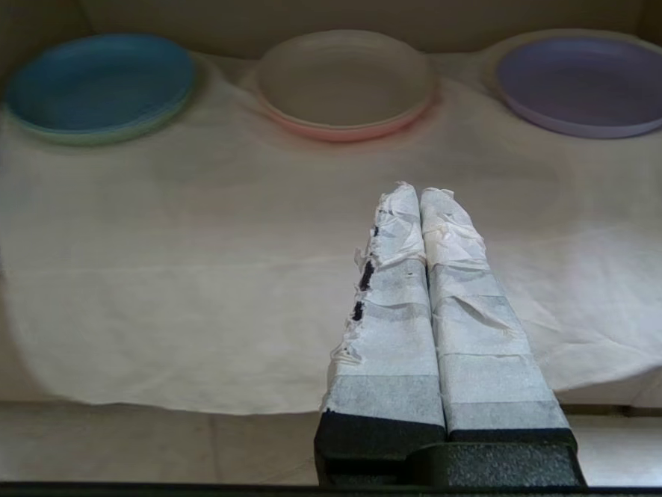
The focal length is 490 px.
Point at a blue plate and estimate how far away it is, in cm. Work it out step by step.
Location: (103, 88)
Edge pixels: (7, 89), (190, 89)
Size in the image = 190 - 7 = 183 px
Physical size: about 20.1 cm
Distance from the camera = focal length * physical size / size in the image = 490 * 20.1 / 183 = 53.8 cm
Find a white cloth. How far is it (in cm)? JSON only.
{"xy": [179, 234], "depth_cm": 46.0}
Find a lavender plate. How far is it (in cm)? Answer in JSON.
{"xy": [598, 88], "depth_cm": 54.5}
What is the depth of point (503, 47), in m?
0.60
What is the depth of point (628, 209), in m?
0.47
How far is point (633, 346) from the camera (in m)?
0.48
